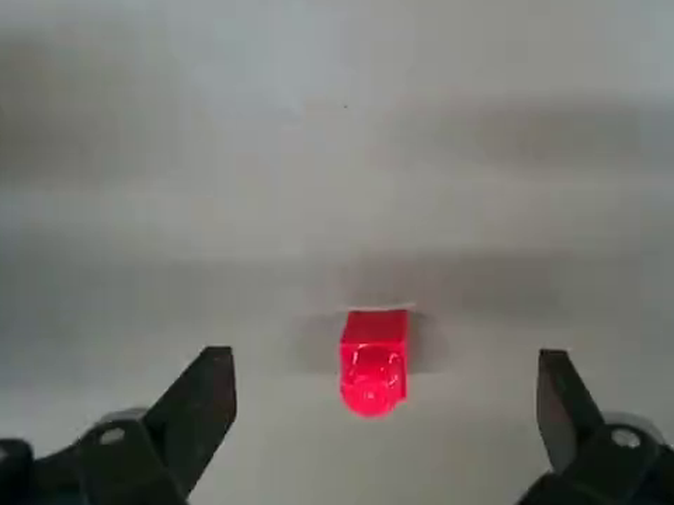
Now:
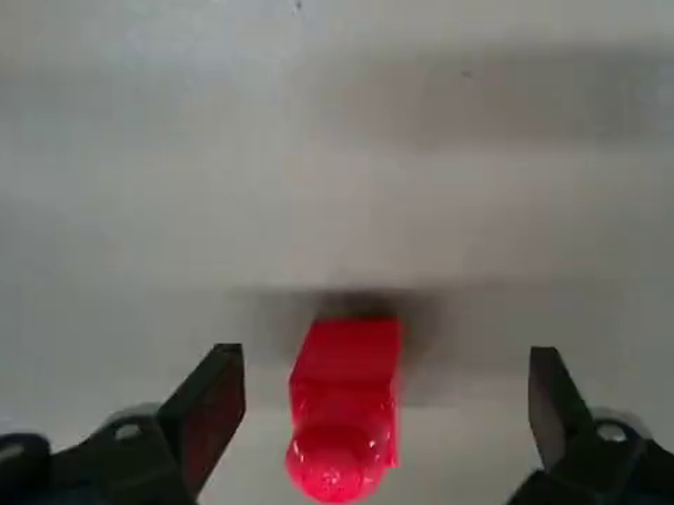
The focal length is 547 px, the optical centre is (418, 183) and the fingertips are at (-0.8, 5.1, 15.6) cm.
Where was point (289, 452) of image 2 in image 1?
[344, 383]
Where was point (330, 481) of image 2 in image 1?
[368, 398]
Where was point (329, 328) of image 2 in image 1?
[360, 315]
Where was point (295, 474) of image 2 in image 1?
[348, 395]
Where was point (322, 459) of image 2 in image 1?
[366, 382]
